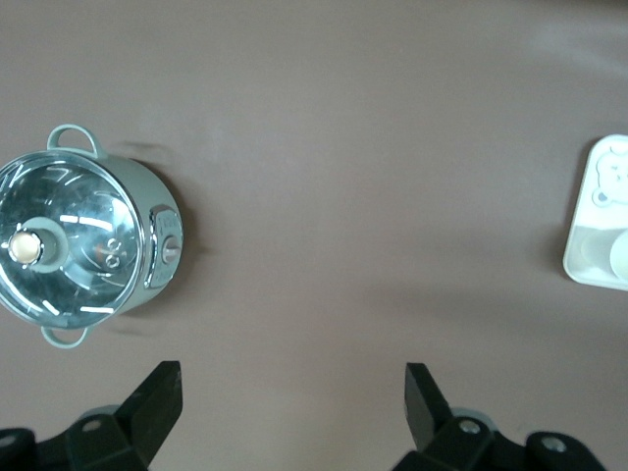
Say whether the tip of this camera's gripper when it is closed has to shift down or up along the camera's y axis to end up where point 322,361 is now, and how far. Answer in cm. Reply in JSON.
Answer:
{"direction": "down", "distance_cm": 14.0}

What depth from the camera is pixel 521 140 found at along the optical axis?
1.862 ft

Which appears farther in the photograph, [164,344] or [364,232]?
[164,344]

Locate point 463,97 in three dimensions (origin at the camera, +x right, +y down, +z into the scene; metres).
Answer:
(0.220, -0.213, 0.568)

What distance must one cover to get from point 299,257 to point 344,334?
14.6 cm

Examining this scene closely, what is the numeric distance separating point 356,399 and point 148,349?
0.37 metres

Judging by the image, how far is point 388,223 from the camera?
1.959ft

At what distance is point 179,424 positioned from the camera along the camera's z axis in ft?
2.18

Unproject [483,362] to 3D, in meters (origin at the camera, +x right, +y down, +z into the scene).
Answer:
(0.267, 0.198, 0.608)

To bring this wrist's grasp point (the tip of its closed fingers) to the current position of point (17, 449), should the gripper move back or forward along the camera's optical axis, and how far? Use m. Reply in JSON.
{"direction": "back", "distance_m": 0.066}

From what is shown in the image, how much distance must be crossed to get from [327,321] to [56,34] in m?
0.64

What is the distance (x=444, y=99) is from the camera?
57.0cm

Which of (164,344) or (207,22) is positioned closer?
(207,22)

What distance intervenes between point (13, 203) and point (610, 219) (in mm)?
850

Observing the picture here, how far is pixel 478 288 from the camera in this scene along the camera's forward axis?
0.60 metres

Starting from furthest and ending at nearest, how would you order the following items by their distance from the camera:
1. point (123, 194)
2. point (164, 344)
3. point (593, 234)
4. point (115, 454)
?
1. point (164, 344)
2. point (593, 234)
3. point (123, 194)
4. point (115, 454)

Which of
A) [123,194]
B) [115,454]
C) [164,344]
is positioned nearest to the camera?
[115,454]

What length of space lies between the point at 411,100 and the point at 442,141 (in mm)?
78

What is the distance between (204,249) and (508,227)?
484 mm

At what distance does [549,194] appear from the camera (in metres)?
0.57

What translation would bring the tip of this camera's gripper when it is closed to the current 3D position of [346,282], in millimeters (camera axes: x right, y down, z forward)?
(58, 6, 448)

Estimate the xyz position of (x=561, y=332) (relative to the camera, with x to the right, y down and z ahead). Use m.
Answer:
(0.385, 0.145, 0.593)

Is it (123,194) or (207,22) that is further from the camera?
(207,22)

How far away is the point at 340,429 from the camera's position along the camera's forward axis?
64.0 cm

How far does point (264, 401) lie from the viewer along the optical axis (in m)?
0.65

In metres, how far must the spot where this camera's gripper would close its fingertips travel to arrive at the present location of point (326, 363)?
0.49

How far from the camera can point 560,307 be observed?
590 mm
